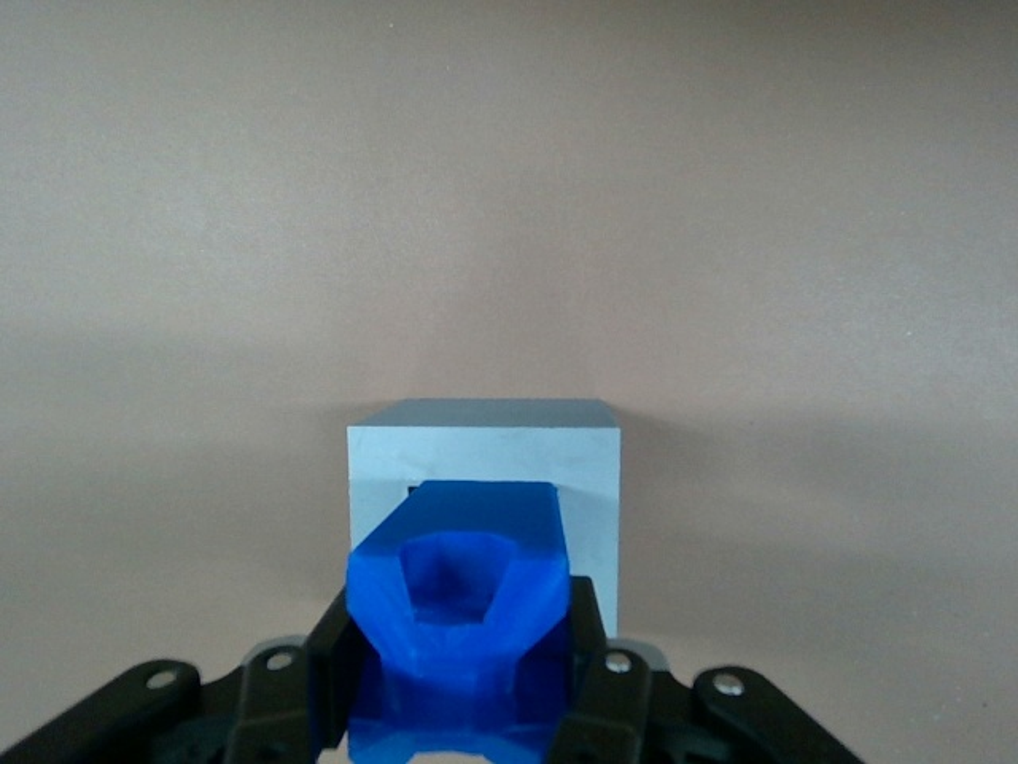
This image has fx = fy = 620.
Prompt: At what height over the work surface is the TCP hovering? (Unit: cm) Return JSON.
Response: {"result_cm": 12.8}

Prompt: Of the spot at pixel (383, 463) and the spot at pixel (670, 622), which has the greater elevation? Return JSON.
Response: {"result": "spot at pixel (383, 463)"}

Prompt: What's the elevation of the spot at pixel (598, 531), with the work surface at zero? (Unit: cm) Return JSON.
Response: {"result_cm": 7.6}

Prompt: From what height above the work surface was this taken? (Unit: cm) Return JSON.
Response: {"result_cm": 27.7}

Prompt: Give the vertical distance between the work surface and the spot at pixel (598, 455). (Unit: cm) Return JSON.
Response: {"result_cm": 7.6}

